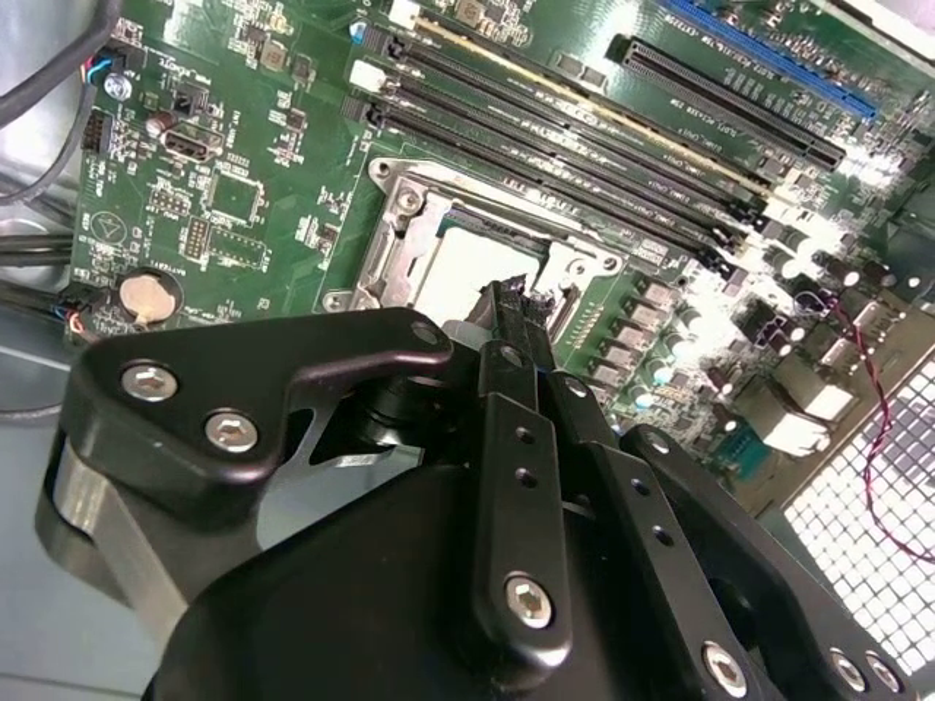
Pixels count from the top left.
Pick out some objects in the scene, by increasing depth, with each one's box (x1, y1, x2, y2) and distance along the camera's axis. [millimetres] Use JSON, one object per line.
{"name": "black cable", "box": [0, 0, 123, 129], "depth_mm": 147}
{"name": "black cable", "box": [0, 83, 96, 207], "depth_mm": 156}
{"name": "red wire", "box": [834, 308, 935, 564], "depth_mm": 198}
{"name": "green motherboard", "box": [72, 0, 935, 475], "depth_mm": 208}
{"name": "black cable", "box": [0, 172, 75, 231], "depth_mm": 215}
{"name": "black cable", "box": [0, 234, 73, 253], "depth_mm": 220}
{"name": "black cable", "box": [0, 251, 70, 267], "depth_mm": 221}
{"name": "black cable", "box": [0, 282, 58, 313], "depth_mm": 236}
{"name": "black cable", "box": [0, 298, 61, 321], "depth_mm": 239}

